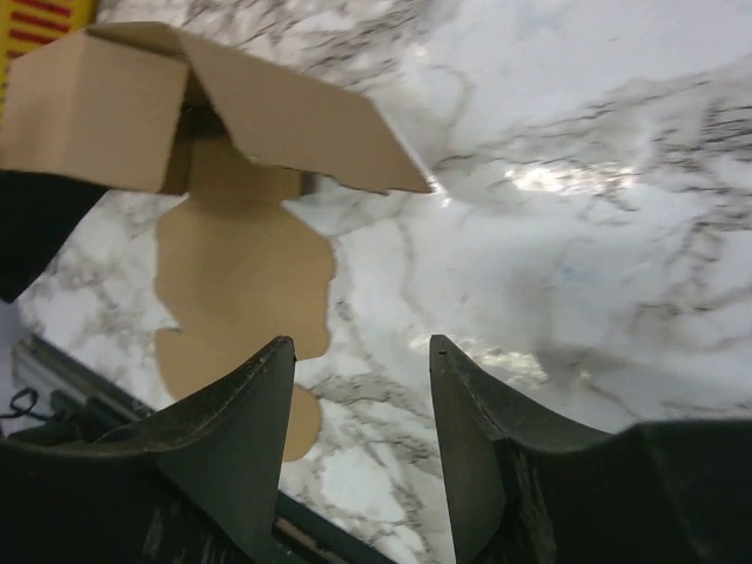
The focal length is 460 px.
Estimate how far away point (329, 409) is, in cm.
25.5
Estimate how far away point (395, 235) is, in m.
0.218
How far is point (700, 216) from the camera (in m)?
0.143
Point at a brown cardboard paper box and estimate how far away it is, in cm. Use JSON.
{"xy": [155, 108], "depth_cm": 19.0}
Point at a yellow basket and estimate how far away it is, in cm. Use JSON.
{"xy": [32, 24], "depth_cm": 38.2}
